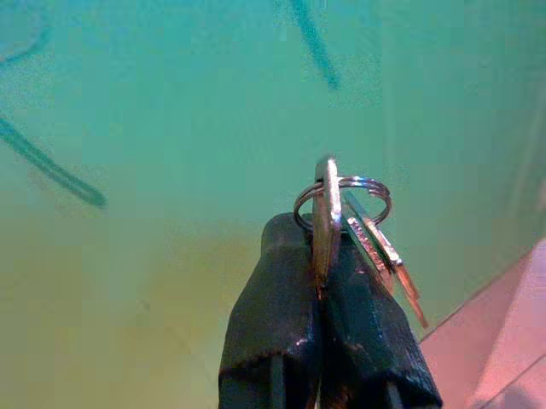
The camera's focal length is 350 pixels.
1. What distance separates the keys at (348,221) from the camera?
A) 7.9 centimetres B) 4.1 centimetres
A
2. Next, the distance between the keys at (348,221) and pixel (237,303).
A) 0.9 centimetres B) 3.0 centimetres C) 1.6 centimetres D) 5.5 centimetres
B
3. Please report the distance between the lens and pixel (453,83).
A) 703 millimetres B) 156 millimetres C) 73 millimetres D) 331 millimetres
B
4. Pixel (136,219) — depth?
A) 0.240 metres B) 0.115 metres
B
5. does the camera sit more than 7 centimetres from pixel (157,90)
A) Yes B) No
A
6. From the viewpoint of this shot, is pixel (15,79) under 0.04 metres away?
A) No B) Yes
A
